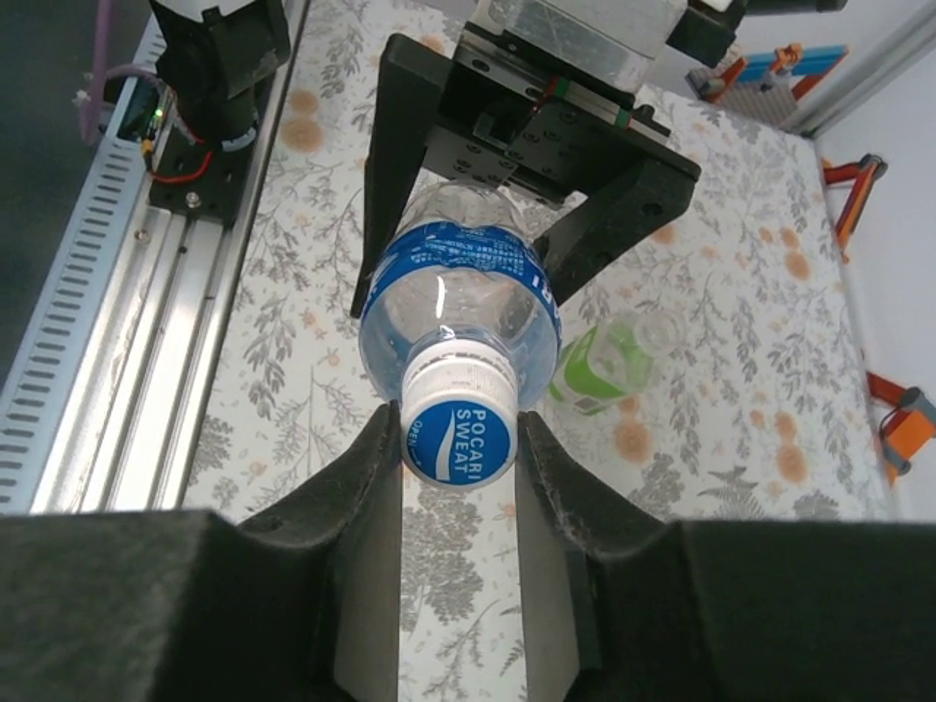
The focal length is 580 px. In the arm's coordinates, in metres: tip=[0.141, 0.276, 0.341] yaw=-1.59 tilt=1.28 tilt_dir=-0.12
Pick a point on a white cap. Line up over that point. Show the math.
White cap: pixel (459, 383)
Where the gripper would land: (464, 422)
Offset right in the picture: about -0.007 m
Offset up in the picture: about 0.005 m
Picture right, in the arm's axes = (cos(yaw), sin(yaw)) = (cos(-1.59), sin(-1.59)) = (-0.019, -1.000)
Picture up, in the arm's axes = (-sin(yaw), cos(yaw)) = (1.000, -0.019)
Move = offset right * picture right + offset up * picture up = -0.007 * (-0.019, -1.000) + 0.005 * (1.000, -0.019) = (0.005, 0.007) m
Goal = tip + move = (0.141, 0.276) + (0.005, 0.007) = (0.146, 0.283) m
Length of the move = sqrt(0.005^2 + 0.007^2) = 0.009 m
Already lined up (within 0.02 m)? 0.009 < 0.02, so yes
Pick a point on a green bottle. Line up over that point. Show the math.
Green bottle: pixel (609, 366)
Where the gripper would land: (464, 422)
Offset right in the picture: about 0.194 m
Offset up in the picture: about 0.123 m
Picture right, in the arm's axes = (cos(yaw), sin(yaw)) = (cos(-1.59), sin(-1.59)) = (-0.019, -1.000)
Picture up, in the arm's axes = (-sin(yaw), cos(yaw)) = (1.000, -0.019)
Move = offset right * picture right + offset up * picture up = 0.194 * (-0.019, -1.000) + 0.123 * (1.000, -0.019) = (0.119, -0.196) m
Goal = tip + move = (0.141, 0.276) + (0.119, -0.196) = (0.260, 0.080) m
Length of the move = sqrt(0.119^2 + (-0.196)^2) = 0.229 m
Already lined up (within 0.02 m)? 0.229 >= 0.02, so no
